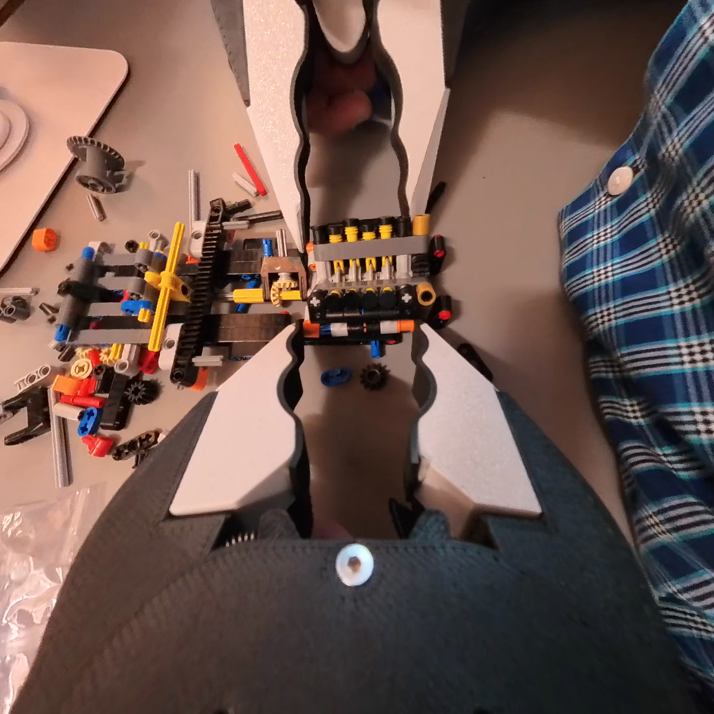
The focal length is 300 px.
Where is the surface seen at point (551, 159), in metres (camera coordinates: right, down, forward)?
(0.117, -0.119, 0.181)

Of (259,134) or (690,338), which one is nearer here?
(690,338)

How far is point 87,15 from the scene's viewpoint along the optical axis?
0.888 ft

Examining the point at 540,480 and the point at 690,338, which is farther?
the point at 690,338

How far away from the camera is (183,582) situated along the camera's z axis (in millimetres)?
47

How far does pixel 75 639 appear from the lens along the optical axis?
4.5cm

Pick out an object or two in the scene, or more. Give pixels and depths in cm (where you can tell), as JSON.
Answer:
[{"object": "engine block", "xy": [367, 278], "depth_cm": 14.2}, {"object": "black gear rack", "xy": [197, 293], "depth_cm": 15.4}, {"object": "black axle", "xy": [434, 193]}, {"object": "pale board", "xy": [50, 96], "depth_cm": 23.9}]

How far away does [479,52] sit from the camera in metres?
0.211

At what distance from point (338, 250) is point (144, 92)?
0.242 m

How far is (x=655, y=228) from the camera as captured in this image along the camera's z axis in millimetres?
108

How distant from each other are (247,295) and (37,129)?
24.4 cm

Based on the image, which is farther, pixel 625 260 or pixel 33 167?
pixel 33 167

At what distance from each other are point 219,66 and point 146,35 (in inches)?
3.42

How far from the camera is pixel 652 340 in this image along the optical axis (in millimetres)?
99

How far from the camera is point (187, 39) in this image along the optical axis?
0.247m

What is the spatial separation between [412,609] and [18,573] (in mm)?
205

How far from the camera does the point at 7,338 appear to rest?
0.602 feet

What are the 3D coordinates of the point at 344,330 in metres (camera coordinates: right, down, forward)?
(-0.006, -0.012, 0.140)
